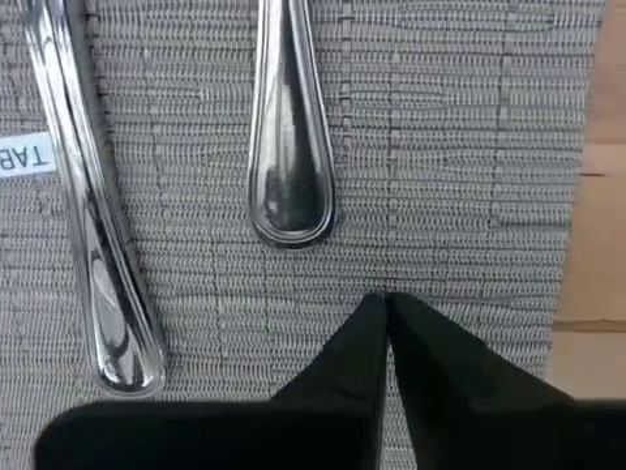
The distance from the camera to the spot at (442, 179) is ninety-four millimetres.
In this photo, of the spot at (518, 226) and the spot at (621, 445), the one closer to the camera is the spot at (621, 445).
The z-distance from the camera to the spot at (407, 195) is ninety-six millimetres.
